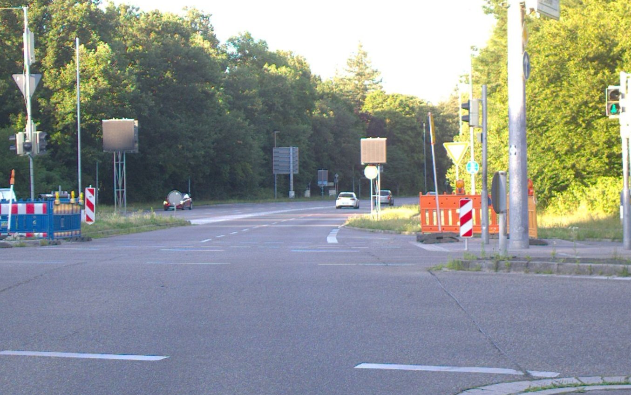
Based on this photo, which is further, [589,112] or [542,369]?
[589,112]

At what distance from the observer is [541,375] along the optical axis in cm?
1157

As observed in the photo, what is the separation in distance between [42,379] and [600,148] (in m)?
48.3

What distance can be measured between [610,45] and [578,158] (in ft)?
14.0

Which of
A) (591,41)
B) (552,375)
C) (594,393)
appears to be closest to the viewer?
(594,393)

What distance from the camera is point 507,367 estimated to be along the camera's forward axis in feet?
39.3

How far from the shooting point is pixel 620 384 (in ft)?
37.0

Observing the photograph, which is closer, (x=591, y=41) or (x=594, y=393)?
(x=594, y=393)

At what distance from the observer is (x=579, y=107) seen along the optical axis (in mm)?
58593

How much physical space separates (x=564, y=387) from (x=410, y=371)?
3.94ft

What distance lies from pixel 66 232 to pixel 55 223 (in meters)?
3.94

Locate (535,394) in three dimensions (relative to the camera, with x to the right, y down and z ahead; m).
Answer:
(1.48, 1.32, 10.82)

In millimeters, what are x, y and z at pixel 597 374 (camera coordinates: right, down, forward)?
(2037, 1270, 11616)

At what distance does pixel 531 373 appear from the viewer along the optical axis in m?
11.7

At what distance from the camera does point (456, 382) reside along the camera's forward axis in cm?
1124

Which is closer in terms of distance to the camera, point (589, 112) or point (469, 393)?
point (469, 393)

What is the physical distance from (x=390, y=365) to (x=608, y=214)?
4120cm

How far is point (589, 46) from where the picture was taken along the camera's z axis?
59.5 meters

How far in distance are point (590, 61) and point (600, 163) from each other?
388 centimetres

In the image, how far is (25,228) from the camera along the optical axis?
136ft

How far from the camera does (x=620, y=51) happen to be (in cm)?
6026

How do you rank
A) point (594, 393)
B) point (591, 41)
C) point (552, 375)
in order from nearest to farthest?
point (594, 393)
point (552, 375)
point (591, 41)

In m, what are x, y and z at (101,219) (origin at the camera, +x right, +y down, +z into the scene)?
(-6.51, 0.67, 48.37)
